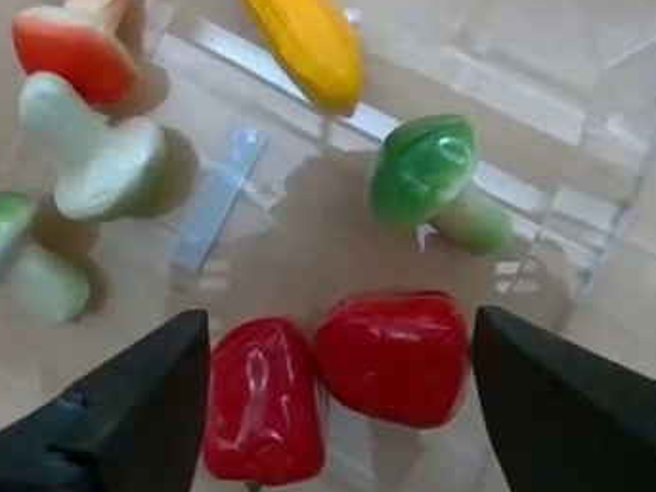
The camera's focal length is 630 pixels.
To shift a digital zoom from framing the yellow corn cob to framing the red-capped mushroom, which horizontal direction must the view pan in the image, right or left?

Left.

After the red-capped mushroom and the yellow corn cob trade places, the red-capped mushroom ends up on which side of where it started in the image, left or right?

Right.

